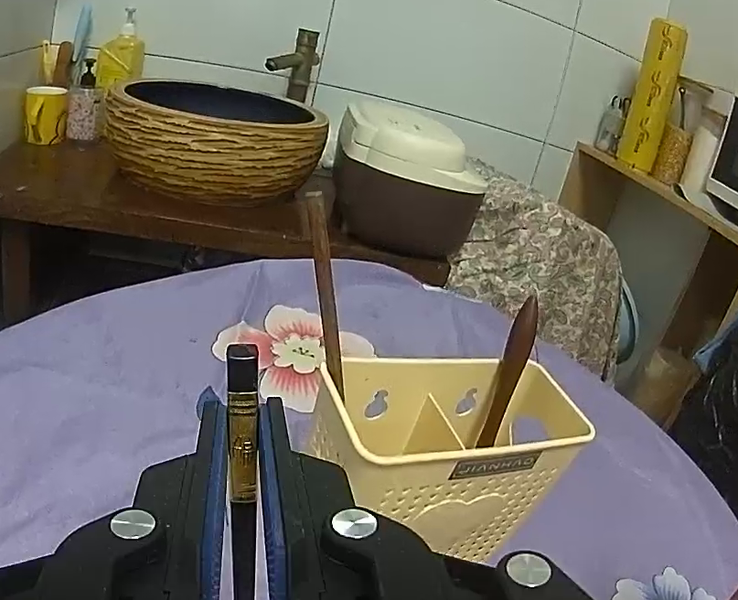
Input: Measure the straight-line distance from the brown chopstick near 325,292 to the spot at 342,277. (Unit: centimetres)
Output: 42.5 cm
Input: Where along the depth axis is the brown chopstick near 325,292, counting from the camera (centimetres)?
Output: 25.6 cm
Input: Tell me the distance between the purple floral tablecloth near 59,438 and the spot at 390,147. (Unit: centimetres)
Output: 58.5 cm
Input: Which one is more in the foreground, the woven basin near 215,145 or the purple floral tablecloth near 59,438?
Output: The purple floral tablecloth
Input: What distance is the rice cooker near 411,173 from the camera at (centimetres)?
Output: 77.9 cm
Input: Give me the range from the camera to the wooden spoon handle near 512,374. (Unit: centimetres)
Output: 31.5 cm
Input: Which is farther from the spot the photo was taken from, the wooden counter near 59,200 or the cream utensil holder near 453,466?
Output: The wooden counter
